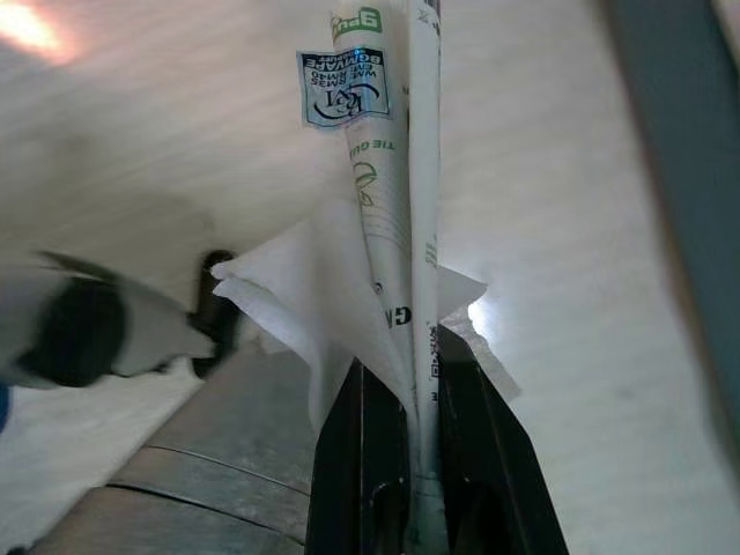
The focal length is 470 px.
**Question:** Give a pixel on a flat paper wrapper, and its distance along the optical axis in millimetres.
**Answer:** (389,232), 95 mm

**Question:** What's the distance from my viewpoint to the surface at (547,113), in millimetres?
**Answer:** 598

**Question:** Please determine whether the surface at (415,60) is closer to the camera than the surface at (327,88). (yes/no)
**Answer:** Yes

